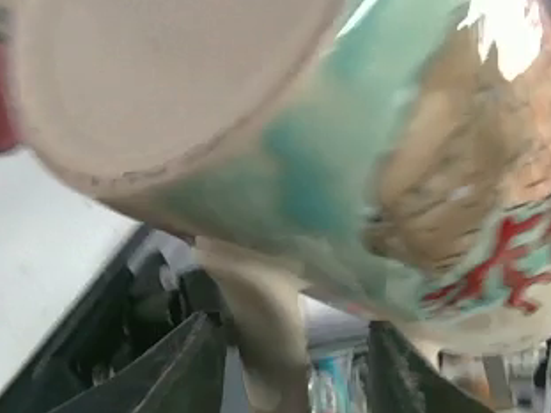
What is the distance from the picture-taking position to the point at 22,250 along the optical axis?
60.0 cm

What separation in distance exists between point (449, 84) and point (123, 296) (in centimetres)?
61.7

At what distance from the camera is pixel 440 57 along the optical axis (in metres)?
0.11

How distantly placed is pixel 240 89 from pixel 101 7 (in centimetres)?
2.9

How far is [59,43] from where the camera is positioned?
0.11 meters

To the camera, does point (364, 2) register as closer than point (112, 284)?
Yes

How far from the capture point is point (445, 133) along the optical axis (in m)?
0.12

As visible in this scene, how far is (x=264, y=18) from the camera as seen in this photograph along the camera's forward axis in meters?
0.10

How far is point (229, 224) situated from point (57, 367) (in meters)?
0.53

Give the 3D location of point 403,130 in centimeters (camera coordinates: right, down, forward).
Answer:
(2.1, -1.2, 11.5)

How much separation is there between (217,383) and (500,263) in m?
0.06

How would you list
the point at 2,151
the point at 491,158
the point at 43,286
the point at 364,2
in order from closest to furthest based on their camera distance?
the point at 364,2, the point at 491,158, the point at 2,151, the point at 43,286

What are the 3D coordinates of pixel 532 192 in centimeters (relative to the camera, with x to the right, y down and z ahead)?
(5.1, -0.3, 13.5)

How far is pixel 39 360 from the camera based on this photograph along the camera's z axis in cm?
58.6

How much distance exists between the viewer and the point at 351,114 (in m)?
0.11

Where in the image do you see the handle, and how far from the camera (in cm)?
[268,350], 13.6 cm

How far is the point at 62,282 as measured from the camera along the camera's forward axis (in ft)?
2.08

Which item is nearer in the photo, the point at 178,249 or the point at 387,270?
the point at 387,270
